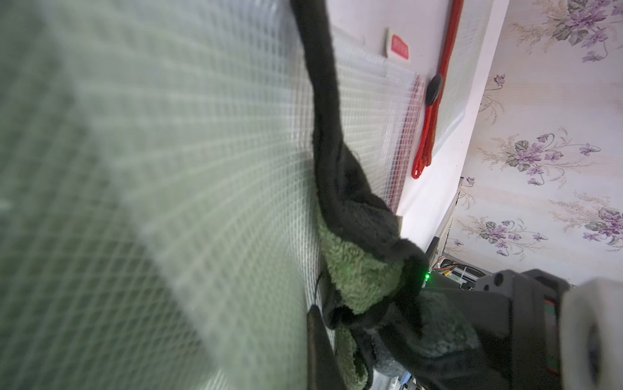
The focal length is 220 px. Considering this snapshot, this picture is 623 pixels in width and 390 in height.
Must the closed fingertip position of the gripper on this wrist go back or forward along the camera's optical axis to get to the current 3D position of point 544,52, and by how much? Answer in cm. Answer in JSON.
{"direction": "forward", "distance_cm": 32.0}

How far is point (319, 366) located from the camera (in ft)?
0.204

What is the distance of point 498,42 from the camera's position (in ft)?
1.464

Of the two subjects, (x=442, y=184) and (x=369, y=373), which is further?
(x=442, y=184)

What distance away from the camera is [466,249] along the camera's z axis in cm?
70.7

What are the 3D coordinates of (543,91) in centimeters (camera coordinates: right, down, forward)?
(47.6, -19.0, 44.0)

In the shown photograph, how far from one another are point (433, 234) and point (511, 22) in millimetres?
417

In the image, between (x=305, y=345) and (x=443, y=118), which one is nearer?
(x=305, y=345)

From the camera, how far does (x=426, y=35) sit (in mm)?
124

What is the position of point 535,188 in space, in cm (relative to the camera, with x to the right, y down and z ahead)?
(54.4, -0.8, 51.9)

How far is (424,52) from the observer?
130 millimetres

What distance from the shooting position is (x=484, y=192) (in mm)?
594

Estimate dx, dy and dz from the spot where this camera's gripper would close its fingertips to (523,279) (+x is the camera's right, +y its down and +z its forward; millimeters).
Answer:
(132, -1, 38)

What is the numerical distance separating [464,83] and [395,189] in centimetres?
19.5

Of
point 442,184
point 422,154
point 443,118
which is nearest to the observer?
point 422,154

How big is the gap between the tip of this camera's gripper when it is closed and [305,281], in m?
0.015

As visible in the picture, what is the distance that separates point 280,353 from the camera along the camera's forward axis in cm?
6.6

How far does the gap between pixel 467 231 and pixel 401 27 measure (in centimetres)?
75.7

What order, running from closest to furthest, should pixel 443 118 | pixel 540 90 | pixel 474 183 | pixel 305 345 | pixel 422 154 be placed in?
pixel 305 345 → pixel 422 154 → pixel 443 118 → pixel 540 90 → pixel 474 183

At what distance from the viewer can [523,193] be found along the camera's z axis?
1.766ft

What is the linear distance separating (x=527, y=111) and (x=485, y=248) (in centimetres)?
38.4

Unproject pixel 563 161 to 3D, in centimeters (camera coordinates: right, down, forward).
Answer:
(54.9, -6.2, 46.8)

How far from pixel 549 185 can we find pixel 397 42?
25.78 inches

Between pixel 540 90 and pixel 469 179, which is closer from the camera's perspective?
pixel 540 90

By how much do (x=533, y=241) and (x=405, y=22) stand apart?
2.469 feet

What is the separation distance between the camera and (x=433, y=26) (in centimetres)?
12.7

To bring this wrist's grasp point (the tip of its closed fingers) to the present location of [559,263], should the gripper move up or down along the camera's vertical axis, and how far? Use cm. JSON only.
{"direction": "down", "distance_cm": 11.9}
